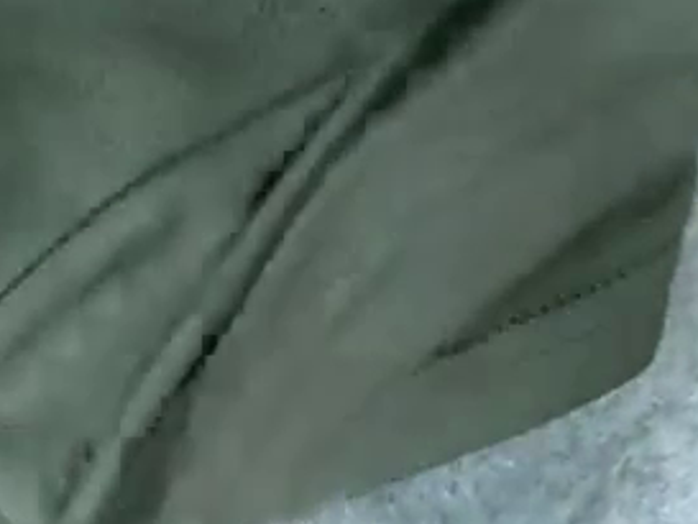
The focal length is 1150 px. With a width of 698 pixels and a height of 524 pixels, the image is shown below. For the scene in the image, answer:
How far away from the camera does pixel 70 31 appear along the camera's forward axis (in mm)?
130

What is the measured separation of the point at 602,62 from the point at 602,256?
0.103 ft

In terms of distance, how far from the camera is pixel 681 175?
168mm

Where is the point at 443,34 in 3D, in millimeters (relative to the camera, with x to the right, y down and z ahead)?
(10, -26, 141)

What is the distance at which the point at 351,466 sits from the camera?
0.169 metres

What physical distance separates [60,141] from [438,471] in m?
0.093

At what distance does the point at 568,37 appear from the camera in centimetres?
14.3

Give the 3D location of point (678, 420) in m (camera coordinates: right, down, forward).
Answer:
(0.055, 0.027, 0.207)

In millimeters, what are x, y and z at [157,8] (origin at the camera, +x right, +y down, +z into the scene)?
(-21, -28, 131)

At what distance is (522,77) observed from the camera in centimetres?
14.4

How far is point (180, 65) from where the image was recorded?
0.443ft

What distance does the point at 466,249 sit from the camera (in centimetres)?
15.3

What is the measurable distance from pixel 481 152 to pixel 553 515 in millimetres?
88

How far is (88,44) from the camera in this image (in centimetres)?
13.1

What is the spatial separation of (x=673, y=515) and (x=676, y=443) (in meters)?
0.017

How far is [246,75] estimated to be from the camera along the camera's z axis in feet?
0.454
